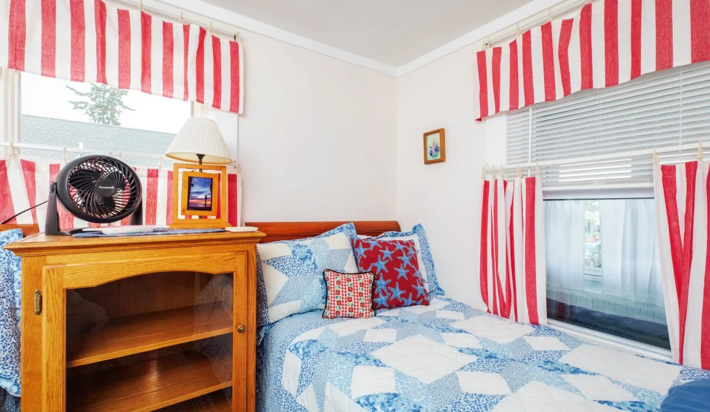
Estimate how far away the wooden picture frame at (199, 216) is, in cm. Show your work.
Endpoints: (199, 164), (199, 228)
Actual span ≈ 30.5 cm
Span in the image = 228 - 164 = 64 px
Focal length ≈ 340 px
Depth = focal length × actual span / span in the image = 340 × 30.5 / 64 = 162.0 cm
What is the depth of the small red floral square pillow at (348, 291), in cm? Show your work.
Endpoints: (322, 313), (374, 313)
Actual span ≈ 28.1 cm
Span in the image = 374 - 322 = 52 px
Depth = focal length × actual span / span in the image = 340 × 28.1 / 52 = 183.7 cm
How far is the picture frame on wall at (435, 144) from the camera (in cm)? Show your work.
Endpoints: (434, 130), (434, 163)
Actual span ≈ 24.8 cm
Span in the image = 163 - 130 = 33 px
Depth = focal length × actual span / span in the image = 340 × 24.8 / 33 = 255.5 cm
